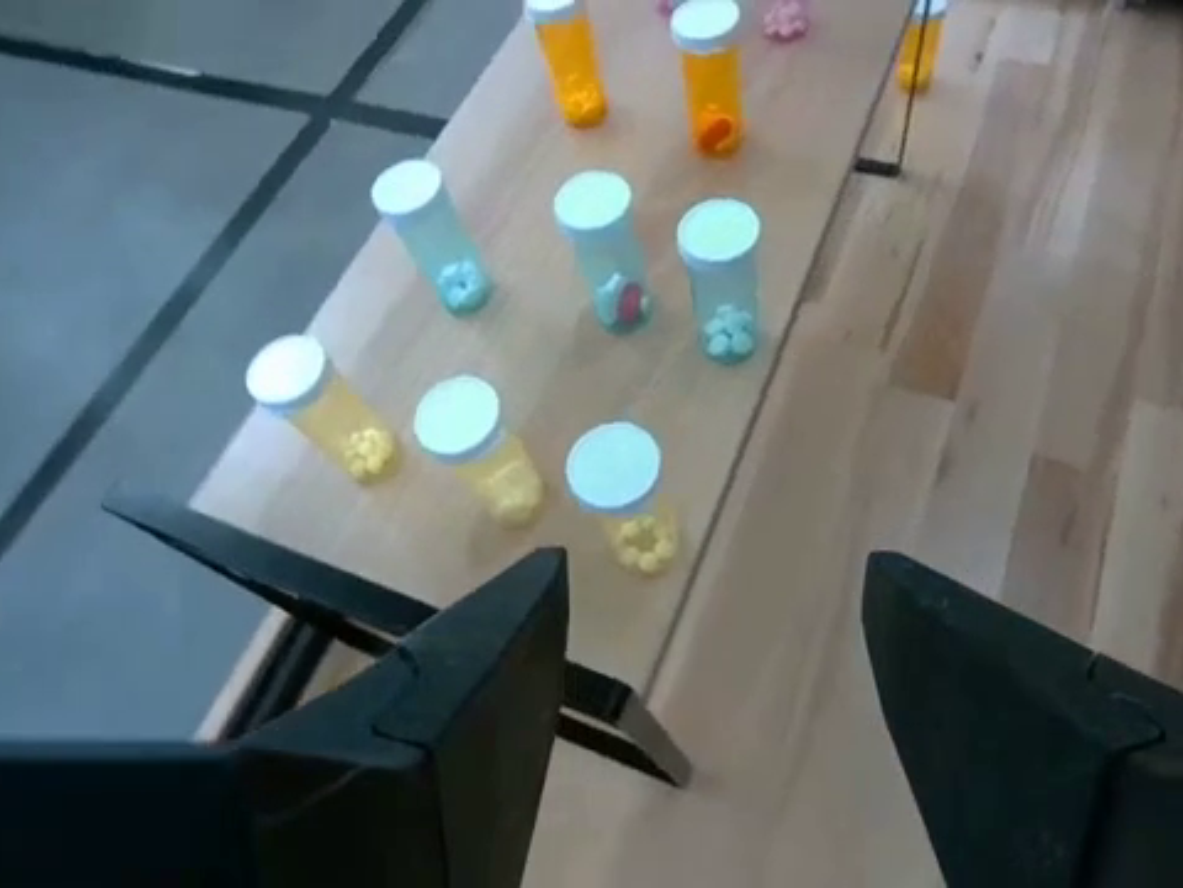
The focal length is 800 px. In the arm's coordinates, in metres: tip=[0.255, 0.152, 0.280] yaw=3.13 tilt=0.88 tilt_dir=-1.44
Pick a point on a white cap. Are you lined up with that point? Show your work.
White cap: pixel (612, 464)
Going straight down, the gripper lands at: (788, 813)
Error right in the picture ~ -0.038 m
Error up in the picture ~ 0.069 m
Picture right, in the arm's axes = (cos(yaw), sin(yaw)) = (cos(3.13), sin(3.13)) = (-1.000, 0.012)
Picture up, in the arm's axes = (-sin(yaw), cos(yaw)) = (-0.012, -1.000)
Move = error right * picture right + error up * picture up = -0.038 * (-1.000, 0.012) + 0.069 * (-0.012, -1.000) = (0.037, -0.069) m
New position = tip + move = (0.255, 0.152) + (0.037, -0.069) = (0.292, 0.083) m
Length of the move = sqrt(0.037**2 + (-0.069)**2) = 0.078 m
Lined up (within 0.02 m)? 0.078 >= 0.02, so no
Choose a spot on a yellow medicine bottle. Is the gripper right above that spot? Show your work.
Yellow medicine bottle: pixel (299, 390)
Going straight down, the gripper lands at: (788, 813)
Error right in the picture ~ -0.138 m
Error up in the picture ~ 0.102 m
Picture right, in the arm's axes = (cos(yaw), sin(yaw)) = (cos(3.13), sin(3.13)) = (-1.000, 0.012)
Picture up, in the arm's axes = (-sin(yaw), cos(yaw)) = (-0.012, -1.000)
Move = error right * picture right + error up * picture up = -0.138 * (-1.000, 0.012) + 0.102 * (-0.012, -1.000) = (0.137, -0.104) m
New position = tip + move = (0.255, 0.152) + (0.137, -0.104) = (0.392, 0.048) m
Length of the move = sqrt(0.137**2 + (-0.104)**2) = 0.172 m
Lined up (within 0.02 m)? 0.172 >= 0.02, so no
